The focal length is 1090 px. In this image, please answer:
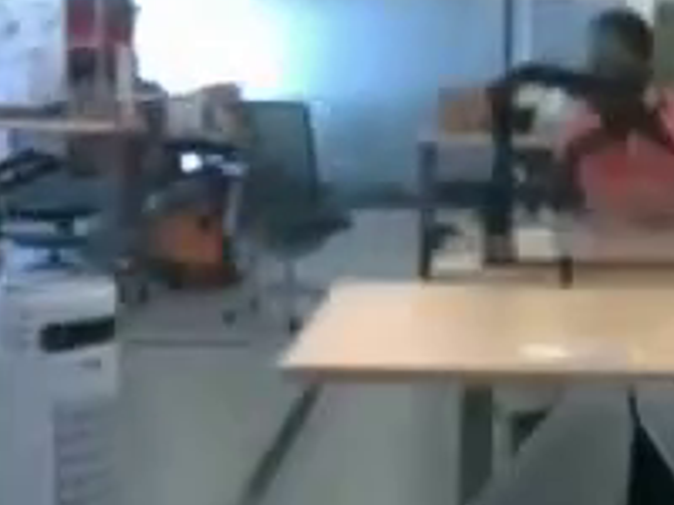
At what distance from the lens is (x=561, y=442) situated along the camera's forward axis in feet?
0.282

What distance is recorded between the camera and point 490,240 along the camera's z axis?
2.683 meters

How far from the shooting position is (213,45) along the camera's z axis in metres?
5.002

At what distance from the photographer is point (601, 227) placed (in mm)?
2864

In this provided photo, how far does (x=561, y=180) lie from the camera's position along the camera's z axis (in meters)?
3.002

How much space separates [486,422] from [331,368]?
0.403m

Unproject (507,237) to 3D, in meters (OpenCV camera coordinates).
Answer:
(0.436, -0.039, 2.731)

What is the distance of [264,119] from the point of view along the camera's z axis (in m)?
5.003

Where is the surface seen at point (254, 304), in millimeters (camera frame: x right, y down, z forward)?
(-348, 235, 5129)

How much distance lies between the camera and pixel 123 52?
491.6 cm

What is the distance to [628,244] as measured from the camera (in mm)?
2584

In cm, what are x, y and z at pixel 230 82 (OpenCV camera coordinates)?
(-44.6, -76.2, 501.2)

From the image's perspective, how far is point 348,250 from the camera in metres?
5.011
